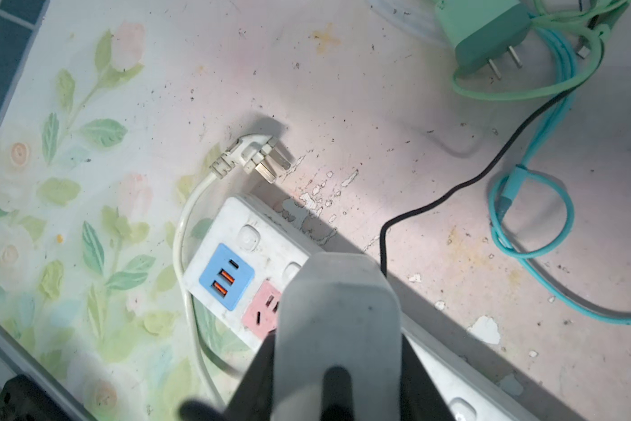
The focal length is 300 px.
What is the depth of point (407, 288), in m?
0.220
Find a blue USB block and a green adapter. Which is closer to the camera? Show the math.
Blue USB block: at (227, 276), depth ≈ 22.2 cm
Green adapter: at (482, 15), depth ≈ 18.7 cm
Compare the depths: 18.7 < 22.2
Answer: green adapter
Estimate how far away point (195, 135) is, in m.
0.265
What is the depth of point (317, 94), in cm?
24.1
